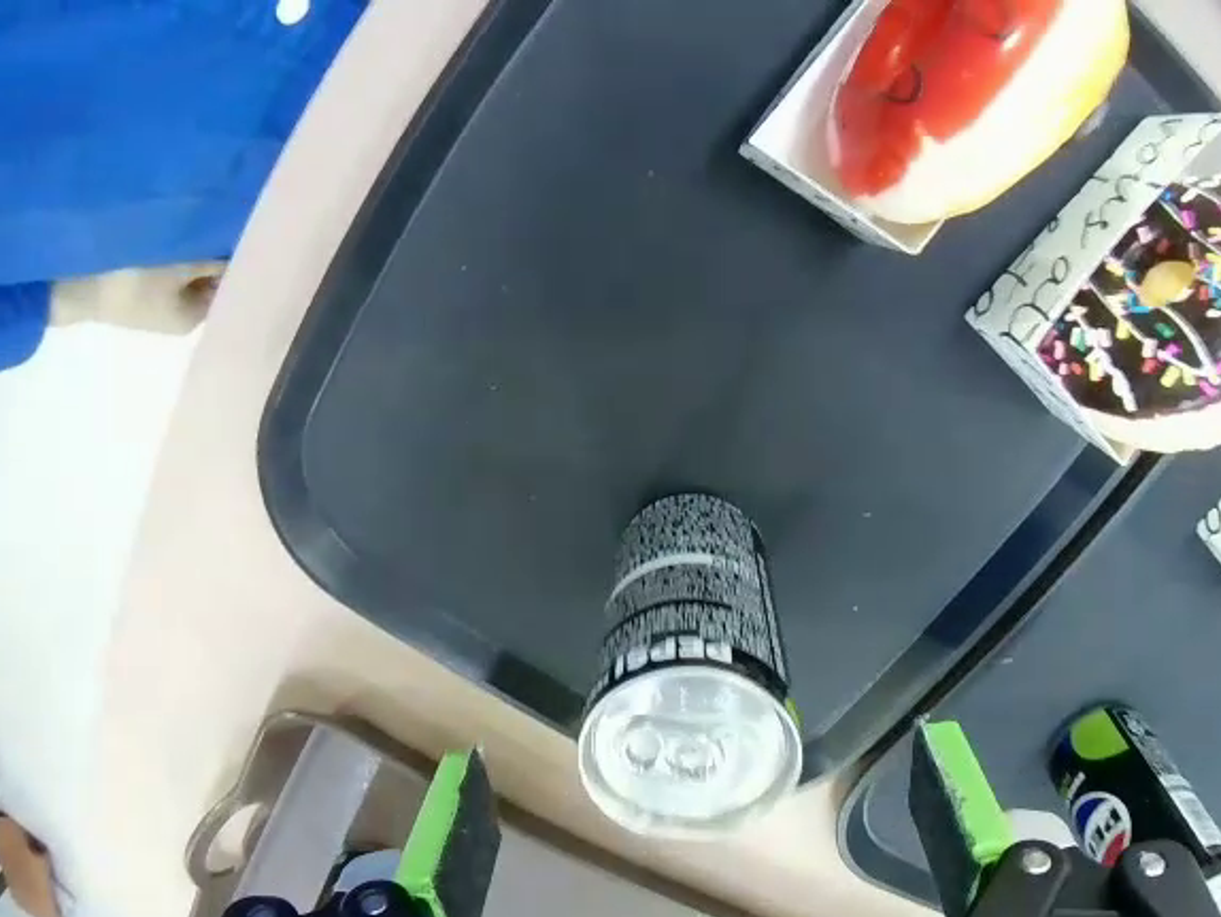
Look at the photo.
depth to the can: 16.1 cm.
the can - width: 4.2 cm.
